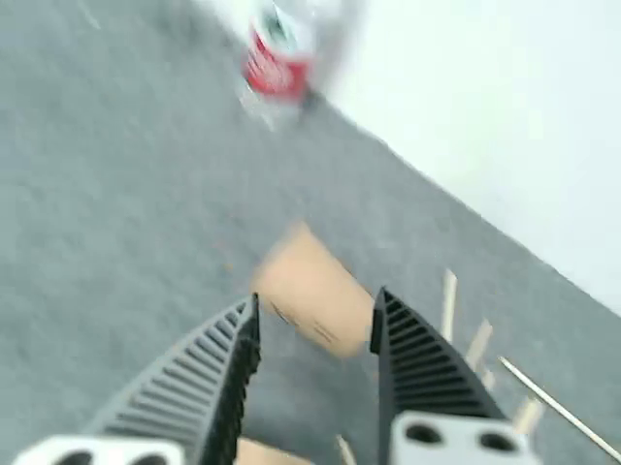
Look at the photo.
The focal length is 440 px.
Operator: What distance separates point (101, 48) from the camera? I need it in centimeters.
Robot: 51 centimeters
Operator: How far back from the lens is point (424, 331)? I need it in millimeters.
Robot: 109 millimeters
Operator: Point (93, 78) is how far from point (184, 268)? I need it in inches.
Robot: 10 inches
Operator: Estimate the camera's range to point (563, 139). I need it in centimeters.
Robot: 42 centimeters
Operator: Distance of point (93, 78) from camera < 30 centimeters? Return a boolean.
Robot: false
